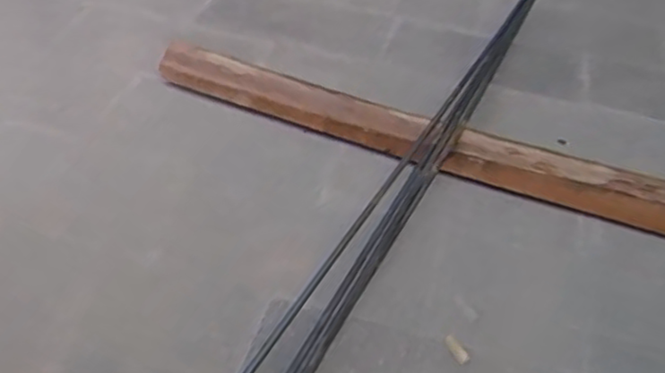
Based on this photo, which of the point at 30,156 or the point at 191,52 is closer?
the point at 30,156

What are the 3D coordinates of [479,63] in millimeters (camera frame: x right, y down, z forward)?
(212, -177, 1002)

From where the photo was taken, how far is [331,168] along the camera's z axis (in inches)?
33.87

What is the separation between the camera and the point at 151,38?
103.2 centimetres

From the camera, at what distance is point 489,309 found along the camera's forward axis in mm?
691

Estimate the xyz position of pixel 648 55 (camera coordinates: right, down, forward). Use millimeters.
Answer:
(512, -212, 1119)

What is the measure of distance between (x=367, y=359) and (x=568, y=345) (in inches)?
7.75

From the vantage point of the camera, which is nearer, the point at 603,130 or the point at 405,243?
the point at 405,243

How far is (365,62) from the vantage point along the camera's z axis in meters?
1.04

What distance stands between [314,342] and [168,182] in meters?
0.30

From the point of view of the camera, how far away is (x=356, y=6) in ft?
3.88

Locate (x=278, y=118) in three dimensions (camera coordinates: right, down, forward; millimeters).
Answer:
(-70, -88, 906)

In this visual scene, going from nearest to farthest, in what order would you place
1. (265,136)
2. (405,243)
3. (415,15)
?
1. (405,243)
2. (265,136)
3. (415,15)

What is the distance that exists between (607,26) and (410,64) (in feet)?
1.19

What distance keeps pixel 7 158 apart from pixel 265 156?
0.29 m

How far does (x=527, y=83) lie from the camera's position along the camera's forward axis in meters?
1.02

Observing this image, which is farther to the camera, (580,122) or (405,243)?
(580,122)

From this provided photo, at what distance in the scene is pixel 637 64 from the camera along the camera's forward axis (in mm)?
1095

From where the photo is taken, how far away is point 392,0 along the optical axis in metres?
1.22

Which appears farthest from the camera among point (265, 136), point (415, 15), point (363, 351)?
point (415, 15)

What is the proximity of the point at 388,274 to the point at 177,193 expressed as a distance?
25.6cm

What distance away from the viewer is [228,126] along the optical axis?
2.950 ft

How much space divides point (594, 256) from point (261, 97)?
17.79 inches
